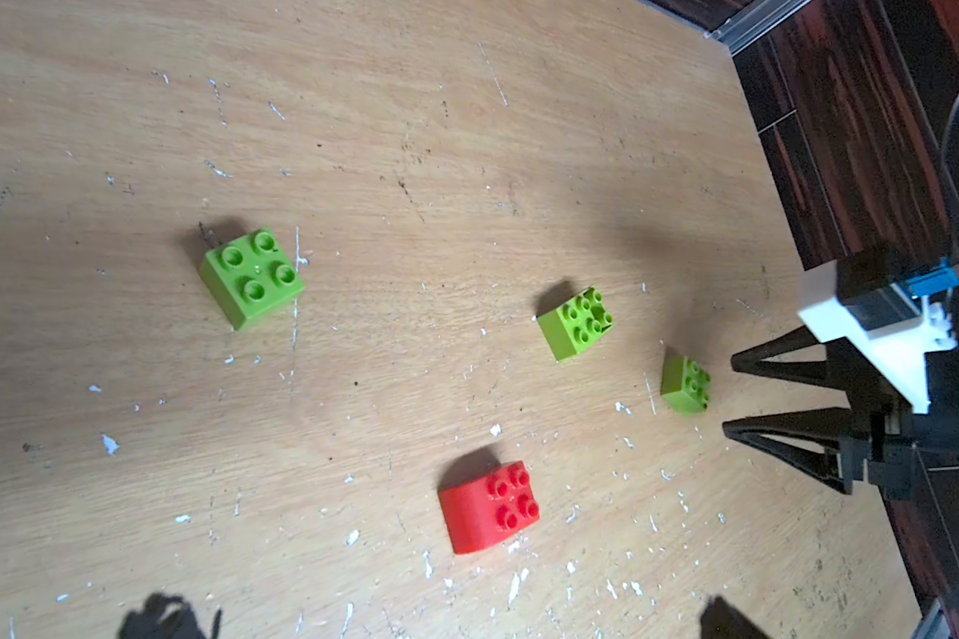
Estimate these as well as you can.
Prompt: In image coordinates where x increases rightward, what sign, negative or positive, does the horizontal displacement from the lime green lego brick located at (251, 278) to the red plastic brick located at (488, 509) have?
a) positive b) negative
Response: a

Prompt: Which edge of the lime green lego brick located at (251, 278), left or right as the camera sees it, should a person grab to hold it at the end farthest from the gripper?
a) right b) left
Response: b

